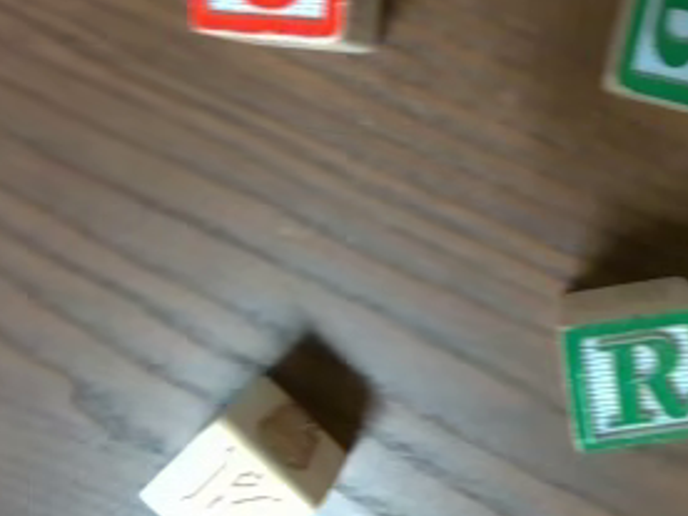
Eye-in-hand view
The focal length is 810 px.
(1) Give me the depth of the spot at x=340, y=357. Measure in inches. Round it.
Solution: 8
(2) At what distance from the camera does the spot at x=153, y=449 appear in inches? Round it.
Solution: 9
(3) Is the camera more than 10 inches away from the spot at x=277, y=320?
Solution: nope
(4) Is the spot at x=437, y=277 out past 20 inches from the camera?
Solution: nope
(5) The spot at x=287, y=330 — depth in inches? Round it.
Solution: 8
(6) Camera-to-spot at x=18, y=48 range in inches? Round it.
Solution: 8
